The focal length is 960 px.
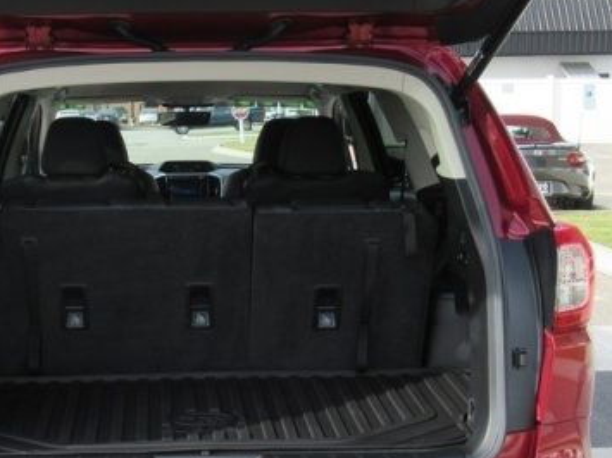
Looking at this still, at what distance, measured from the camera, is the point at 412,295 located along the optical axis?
10.3 ft

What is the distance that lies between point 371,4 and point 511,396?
1.06 meters

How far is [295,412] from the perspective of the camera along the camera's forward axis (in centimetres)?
279

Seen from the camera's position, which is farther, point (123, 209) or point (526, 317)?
point (123, 209)

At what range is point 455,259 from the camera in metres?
3.02

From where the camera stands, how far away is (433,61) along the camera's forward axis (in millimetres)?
2614

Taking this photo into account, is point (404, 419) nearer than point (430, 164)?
Yes

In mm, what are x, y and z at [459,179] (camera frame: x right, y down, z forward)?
(383, -124, 2484)

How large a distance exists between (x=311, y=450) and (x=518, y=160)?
35.7 inches

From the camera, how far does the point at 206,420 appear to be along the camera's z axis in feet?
8.76

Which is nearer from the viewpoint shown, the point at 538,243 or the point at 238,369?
the point at 538,243

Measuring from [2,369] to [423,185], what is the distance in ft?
5.20

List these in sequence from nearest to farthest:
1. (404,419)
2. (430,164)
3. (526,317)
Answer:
(526,317), (404,419), (430,164)

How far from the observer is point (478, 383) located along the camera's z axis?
2.40 meters

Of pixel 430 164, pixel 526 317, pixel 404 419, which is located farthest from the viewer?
pixel 430 164

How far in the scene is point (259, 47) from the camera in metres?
2.58

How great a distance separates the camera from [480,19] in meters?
2.72

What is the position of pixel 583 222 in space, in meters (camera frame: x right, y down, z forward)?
(3.17, -0.07, 11.50)

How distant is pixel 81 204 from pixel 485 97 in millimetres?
1335

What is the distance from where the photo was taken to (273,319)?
3108mm

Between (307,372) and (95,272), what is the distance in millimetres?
763

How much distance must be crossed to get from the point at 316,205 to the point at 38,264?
3.06 ft

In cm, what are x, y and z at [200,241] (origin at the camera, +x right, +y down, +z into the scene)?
(-34, 4, 302)
